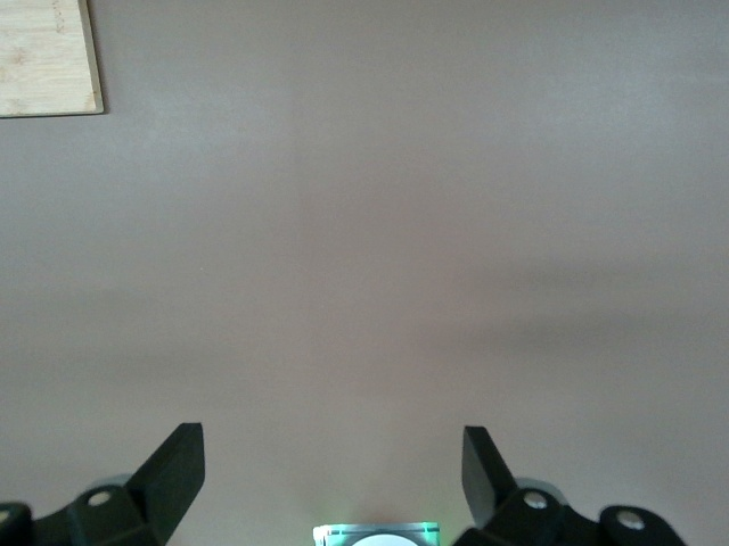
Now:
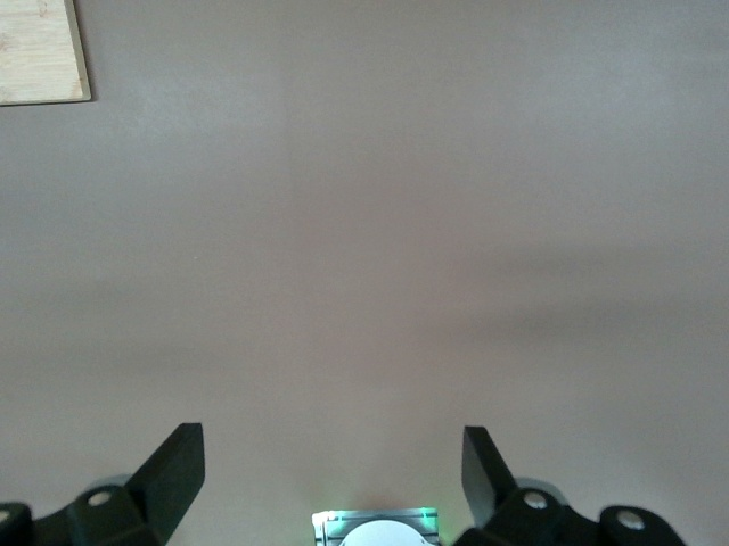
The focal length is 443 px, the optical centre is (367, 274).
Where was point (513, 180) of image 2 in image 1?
[517, 195]
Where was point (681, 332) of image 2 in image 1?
[684, 348]
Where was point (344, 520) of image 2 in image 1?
[345, 534]
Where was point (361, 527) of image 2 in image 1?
[362, 541]
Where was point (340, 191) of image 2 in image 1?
[346, 205]
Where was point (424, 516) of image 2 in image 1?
[425, 531]
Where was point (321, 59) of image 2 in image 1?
[330, 76]
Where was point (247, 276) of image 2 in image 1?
[253, 288]
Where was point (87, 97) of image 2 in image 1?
[99, 109]
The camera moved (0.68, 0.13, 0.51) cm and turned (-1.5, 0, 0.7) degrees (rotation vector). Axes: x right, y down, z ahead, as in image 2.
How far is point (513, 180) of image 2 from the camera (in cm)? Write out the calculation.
In image 1: (517, 195)
Lens distortion: small
With the camera's turn undone = (517, 195) rotated by (1.5, 0, -0.7) degrees = (517, 181)
Disparity in x = 517 - 513 = 4 px, too small to triangulate
Estimated depth: about 54.9 cm
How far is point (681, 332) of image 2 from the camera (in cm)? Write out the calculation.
In image 1: (684, 348)
Lens distortion: small
With the camera's turn undone = (684, 348) rotated by (1.5, 0, -0.7) degrees = (684, 332)
Disparity in x = 684 - 681 = 3 px, too small to triangulate
Estimated depth: about 59.8 cm
